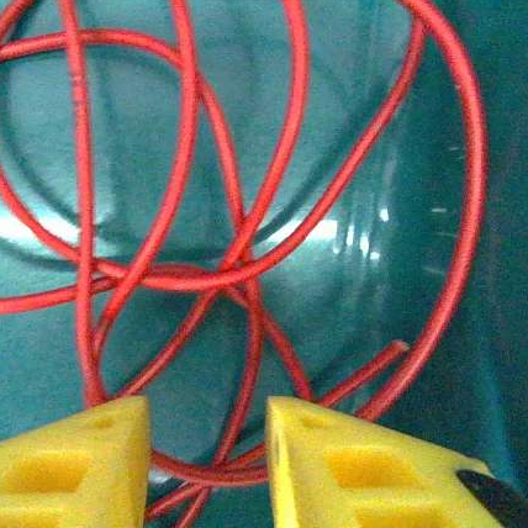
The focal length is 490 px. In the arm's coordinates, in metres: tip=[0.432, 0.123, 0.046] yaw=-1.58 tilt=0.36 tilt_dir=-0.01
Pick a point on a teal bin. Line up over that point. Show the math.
Teal bin: pixel (505, 395)
Where the gripper would land: (207, 364)
Gap right in the image ≈ 0.052 m
Gap up in the image ≈ 0.007 m, ignoring height (the point only appears below the landing spot because of the viewpoint)
Image right, in the arm's axes = (cos(yaw), sin(yaw)) = (cos(-1.58), sin(-1.58)) = (-0.009, -1.000)
Image up, in the arm's axes = (-sin(yaw), cos(yaw)) = (1.000, -0.009)
Move = gap right * image right + gap up * image up = 0.052 * (-0.009, -1.000) + 0.007 * (1.000, -0.009) = (0.007, -0.052) m
Target = tip + move = (0.432, 0.123) + (0.007, -0.052) = (0.439, 0.071) m
Distance to move = sqrt(0.007^2 + (-0.052)^2) = 0.052 m
Already lined up (within 0.02 m)? 0.052 >= 0.02, so no
